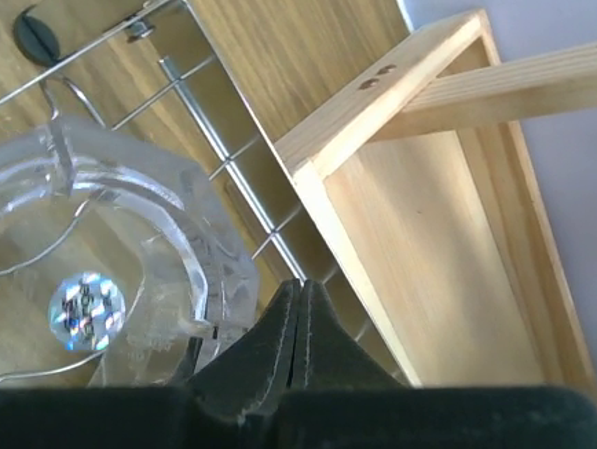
Prompt: Give me the depth of the surface at (472, 11). Roughly is fine.
Response: approx. 38 cm

Prompt: Compute the depth of the surface at (399, 3) in camera coordinates. Roughly is fine.
Response: approx. 40 cm

Prompt: Work out how far the surface at (61, 303) is from the camera's viewpoint. Roughly is fine.
Response: approx. 22 cm

